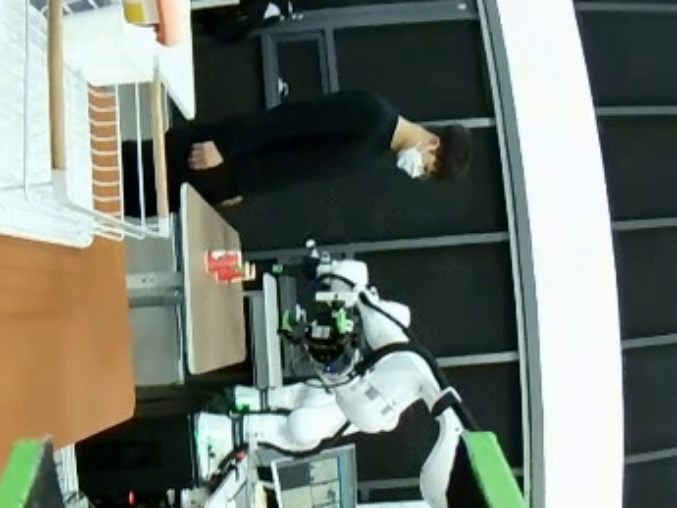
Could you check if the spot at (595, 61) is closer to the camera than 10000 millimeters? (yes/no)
yes

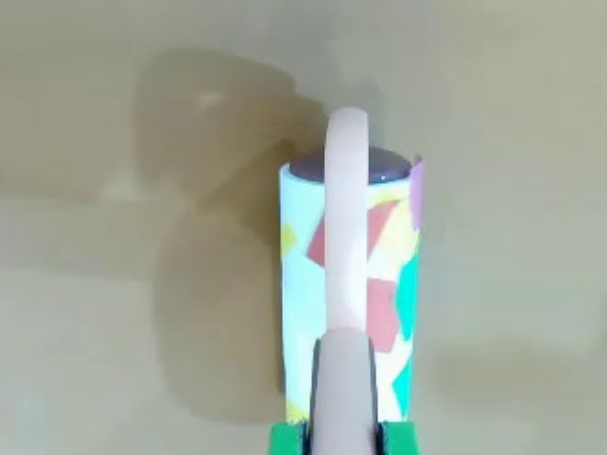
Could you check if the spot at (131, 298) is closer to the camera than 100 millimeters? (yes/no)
no

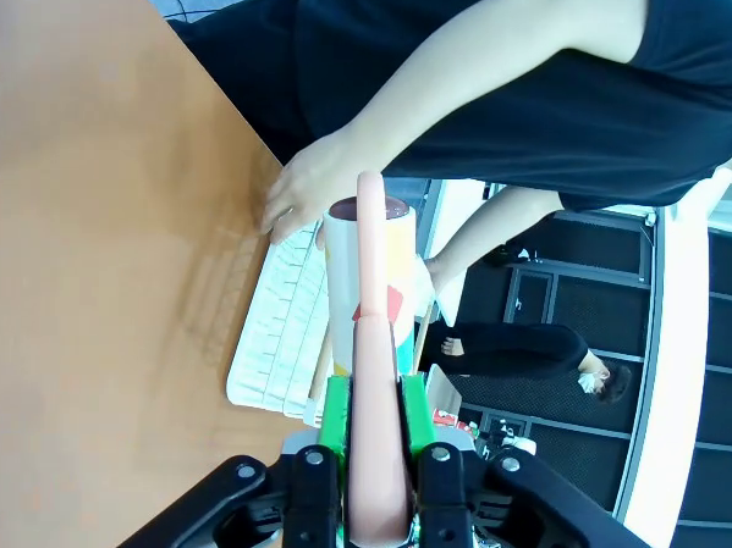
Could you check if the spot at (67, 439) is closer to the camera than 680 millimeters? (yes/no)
yes

